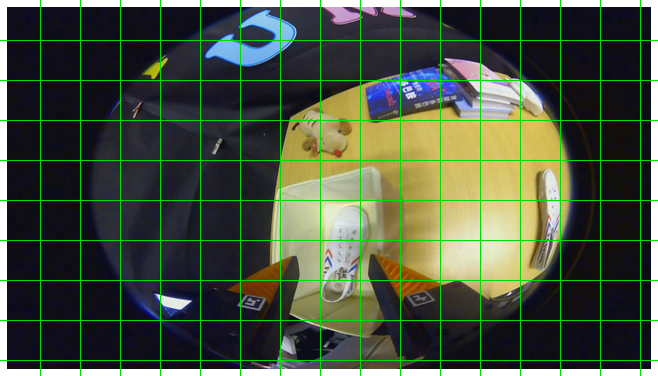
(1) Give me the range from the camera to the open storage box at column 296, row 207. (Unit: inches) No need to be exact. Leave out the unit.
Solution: 13
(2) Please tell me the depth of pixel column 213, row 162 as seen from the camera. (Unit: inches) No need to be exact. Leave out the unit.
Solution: 29
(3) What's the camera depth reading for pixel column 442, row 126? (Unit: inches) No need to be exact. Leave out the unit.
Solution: 12
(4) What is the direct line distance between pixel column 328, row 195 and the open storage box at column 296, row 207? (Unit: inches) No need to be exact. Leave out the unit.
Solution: 3
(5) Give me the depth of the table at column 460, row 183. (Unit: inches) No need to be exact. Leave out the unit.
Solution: 10
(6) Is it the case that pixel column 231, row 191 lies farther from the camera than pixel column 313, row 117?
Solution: yes
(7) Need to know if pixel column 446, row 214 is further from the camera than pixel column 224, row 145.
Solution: no
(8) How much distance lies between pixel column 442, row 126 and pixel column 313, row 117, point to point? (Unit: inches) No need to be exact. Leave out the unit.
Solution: 15
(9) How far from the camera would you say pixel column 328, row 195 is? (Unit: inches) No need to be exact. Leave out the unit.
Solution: 13
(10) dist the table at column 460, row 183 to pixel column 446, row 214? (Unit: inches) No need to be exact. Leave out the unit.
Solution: 3
